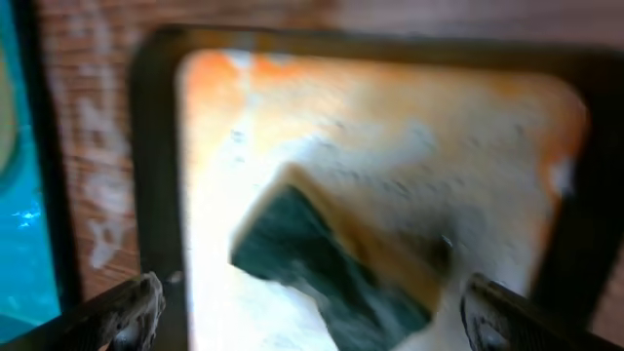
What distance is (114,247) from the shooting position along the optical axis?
0.218m

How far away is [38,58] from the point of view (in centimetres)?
19.3

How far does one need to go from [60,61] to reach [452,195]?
23.6cm

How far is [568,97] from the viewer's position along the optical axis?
4.65 inches

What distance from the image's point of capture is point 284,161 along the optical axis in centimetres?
15.5

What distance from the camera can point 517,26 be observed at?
12.6 centimetres

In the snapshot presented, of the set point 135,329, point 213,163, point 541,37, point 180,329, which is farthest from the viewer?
point 180,329

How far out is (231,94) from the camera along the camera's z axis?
0.154m

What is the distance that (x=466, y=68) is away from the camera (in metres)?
0.127

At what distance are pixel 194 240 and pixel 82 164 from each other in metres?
0.099

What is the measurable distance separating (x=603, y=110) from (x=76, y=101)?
10.61 inches

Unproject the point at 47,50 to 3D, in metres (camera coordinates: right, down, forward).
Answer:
(-0.161, -0.076, 0.193)

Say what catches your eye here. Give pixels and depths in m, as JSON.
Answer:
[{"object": "blurred sponge", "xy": [331, 263], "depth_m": 0.153}]

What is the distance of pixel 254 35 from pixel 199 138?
2.33 inches

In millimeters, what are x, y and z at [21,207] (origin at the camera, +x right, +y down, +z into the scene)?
(-210, 24, 229)

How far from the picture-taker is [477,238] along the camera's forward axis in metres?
0.140

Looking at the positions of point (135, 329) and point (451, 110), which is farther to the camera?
point (451, 110)

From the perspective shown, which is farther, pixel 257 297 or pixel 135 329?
pixel 257 297
